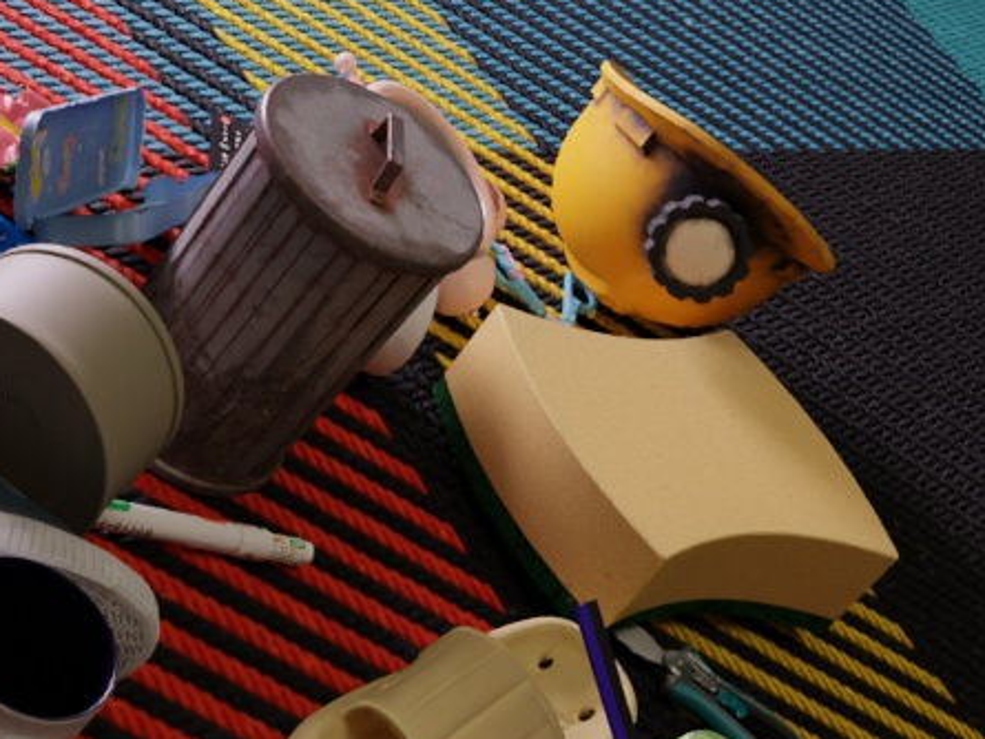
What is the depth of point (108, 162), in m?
1.08
